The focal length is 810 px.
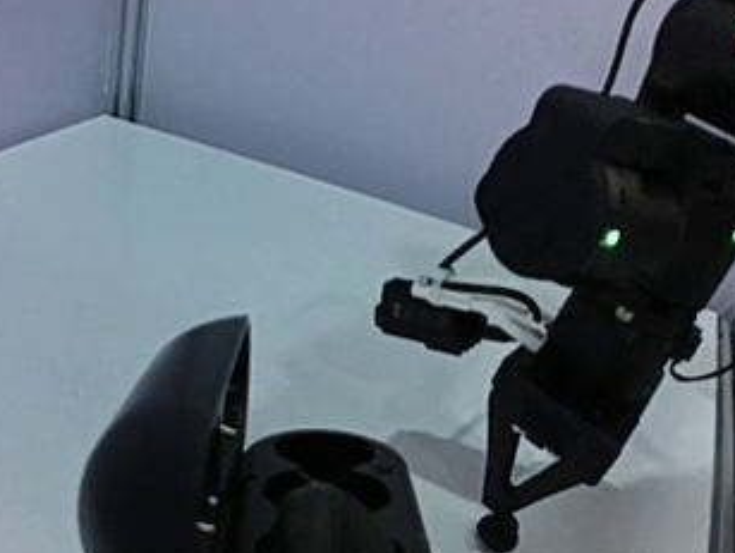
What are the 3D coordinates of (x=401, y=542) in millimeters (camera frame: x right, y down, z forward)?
(4, 29, 85)

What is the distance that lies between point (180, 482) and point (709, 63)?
0.954 feet

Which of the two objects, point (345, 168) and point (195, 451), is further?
point (345, 168)

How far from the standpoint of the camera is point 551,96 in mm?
287

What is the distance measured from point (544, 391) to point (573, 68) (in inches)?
19.39

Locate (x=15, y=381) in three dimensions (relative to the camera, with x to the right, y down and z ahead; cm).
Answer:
(-21.1, 6.5, 45.6)

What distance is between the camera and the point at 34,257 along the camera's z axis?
59.4 centimetres

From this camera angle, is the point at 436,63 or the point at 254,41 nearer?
the point at 436,63

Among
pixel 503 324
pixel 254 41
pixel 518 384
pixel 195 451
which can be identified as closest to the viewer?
pixel 195 451

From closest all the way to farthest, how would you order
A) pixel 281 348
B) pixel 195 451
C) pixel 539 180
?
pixel 195 451 → pixel 539 180 → pixel 281 348

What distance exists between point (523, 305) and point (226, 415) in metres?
0.30

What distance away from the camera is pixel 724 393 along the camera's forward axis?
595 millimetres

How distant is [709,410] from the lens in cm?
57.0

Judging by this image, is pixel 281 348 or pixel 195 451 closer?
pixel 195 451

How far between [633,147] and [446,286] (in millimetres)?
143

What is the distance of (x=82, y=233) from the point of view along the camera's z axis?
25.29 inches

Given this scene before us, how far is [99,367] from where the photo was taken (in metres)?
0.49

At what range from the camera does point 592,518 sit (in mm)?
445

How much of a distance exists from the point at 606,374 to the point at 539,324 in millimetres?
46

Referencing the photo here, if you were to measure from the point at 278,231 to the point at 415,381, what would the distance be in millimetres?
230

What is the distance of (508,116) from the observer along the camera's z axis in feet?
2.61

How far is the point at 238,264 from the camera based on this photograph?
2.118 ft

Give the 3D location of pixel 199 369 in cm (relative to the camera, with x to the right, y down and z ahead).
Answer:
(-2.0, 1.2, 9.8)
